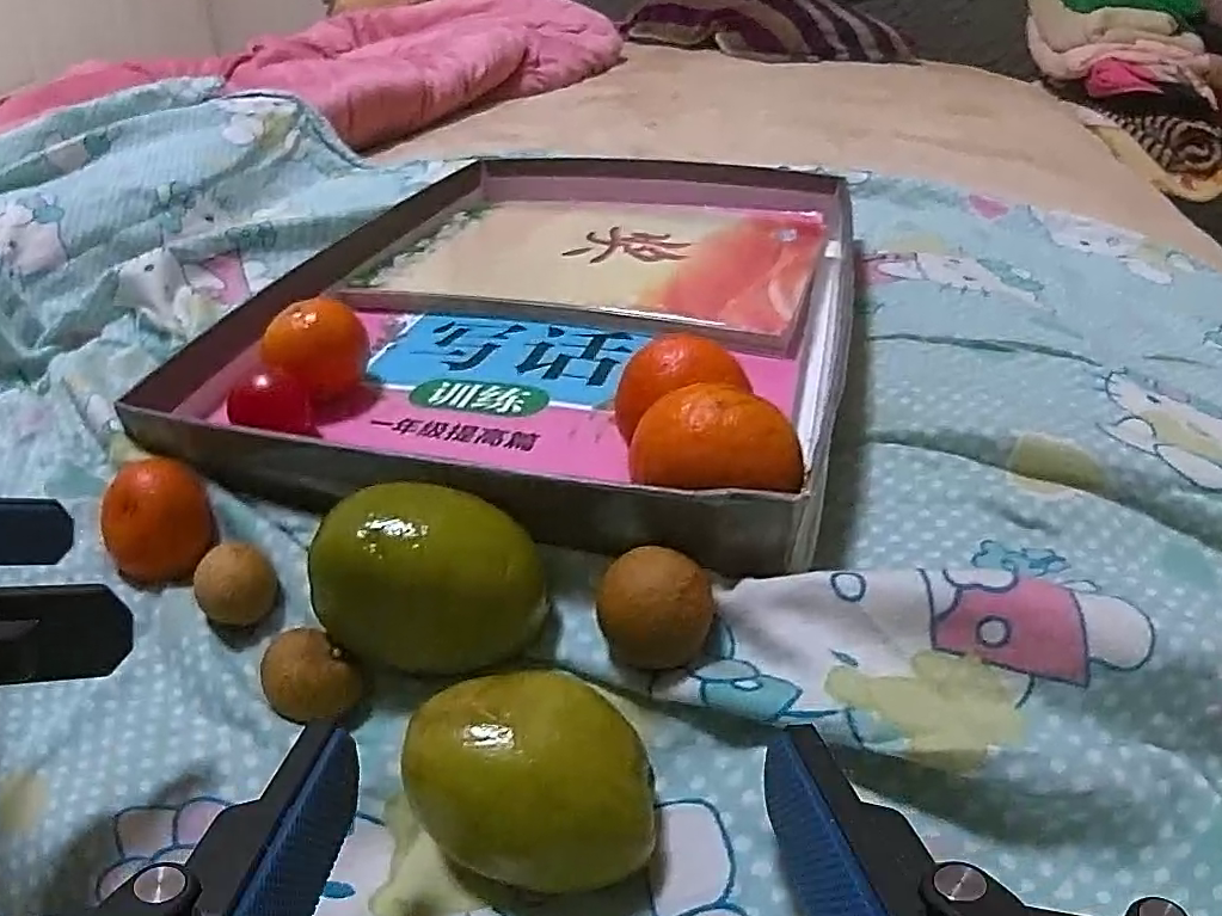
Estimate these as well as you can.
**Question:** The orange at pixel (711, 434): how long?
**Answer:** approx. 3.7 centimeters

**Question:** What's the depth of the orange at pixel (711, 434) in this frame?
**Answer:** approx. 16.0 centimeters

